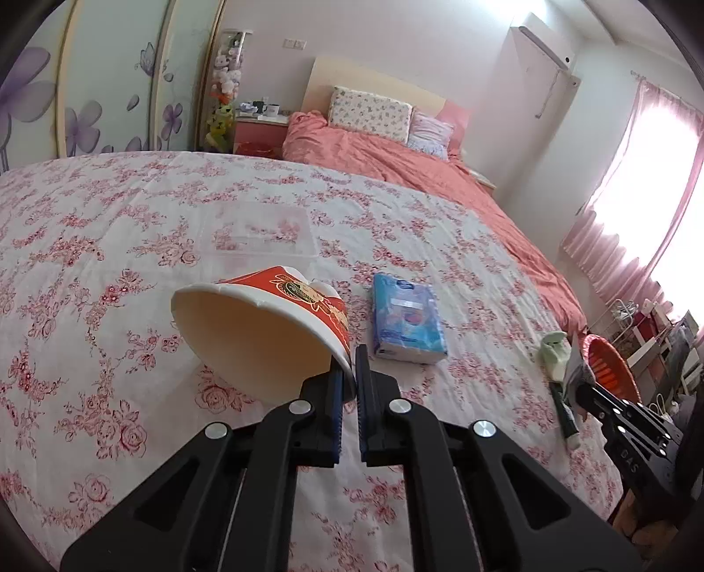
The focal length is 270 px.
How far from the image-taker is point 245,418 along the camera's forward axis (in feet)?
0.423

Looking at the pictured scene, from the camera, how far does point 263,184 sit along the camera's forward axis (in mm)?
320

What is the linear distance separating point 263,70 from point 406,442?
249.5 cm

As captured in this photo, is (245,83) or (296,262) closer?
(296,262)

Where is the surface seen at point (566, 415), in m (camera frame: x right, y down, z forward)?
(0.213, 0.127, 0.183)

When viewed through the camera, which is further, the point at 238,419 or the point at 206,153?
the point at 206,153

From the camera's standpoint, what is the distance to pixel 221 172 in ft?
1.031

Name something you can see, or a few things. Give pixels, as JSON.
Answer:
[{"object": "dark tube", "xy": [563, 407]}]

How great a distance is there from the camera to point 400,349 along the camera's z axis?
7.07 inches

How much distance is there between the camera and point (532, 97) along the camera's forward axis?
75.85 inches

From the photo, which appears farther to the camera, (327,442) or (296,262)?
(296,262)

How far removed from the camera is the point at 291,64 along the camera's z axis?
1.622 m

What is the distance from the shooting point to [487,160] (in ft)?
8.241

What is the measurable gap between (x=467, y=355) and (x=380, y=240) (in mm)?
157

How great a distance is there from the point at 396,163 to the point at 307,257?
151.4cm

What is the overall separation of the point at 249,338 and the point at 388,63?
8.286 ft

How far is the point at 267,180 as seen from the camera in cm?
33.2

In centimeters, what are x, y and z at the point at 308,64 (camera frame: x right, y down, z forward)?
(-34.7, -182.5, 164.3)
